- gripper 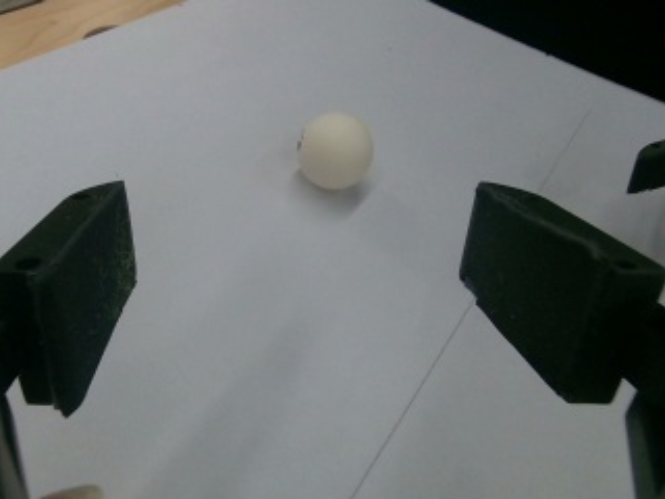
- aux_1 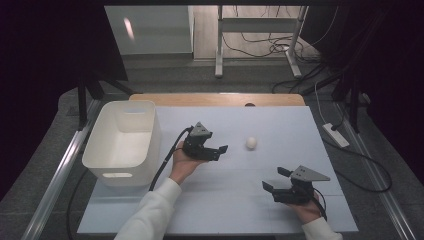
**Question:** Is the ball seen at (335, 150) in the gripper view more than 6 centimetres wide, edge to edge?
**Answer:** Nope

